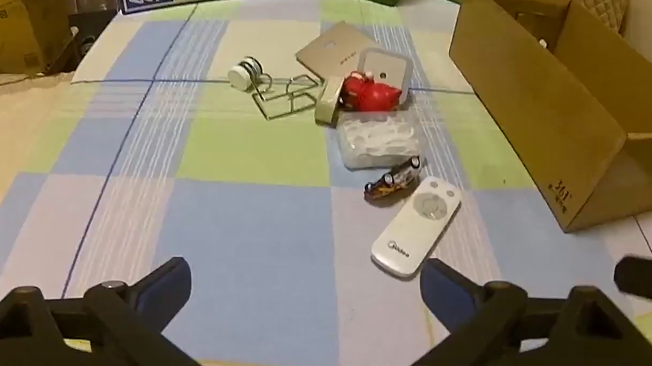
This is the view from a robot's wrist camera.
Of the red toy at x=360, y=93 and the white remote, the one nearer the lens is the white remote.
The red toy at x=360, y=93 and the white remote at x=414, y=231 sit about 16.8 centimeters from each other.
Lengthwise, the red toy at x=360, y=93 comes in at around 6.3 centimeters.
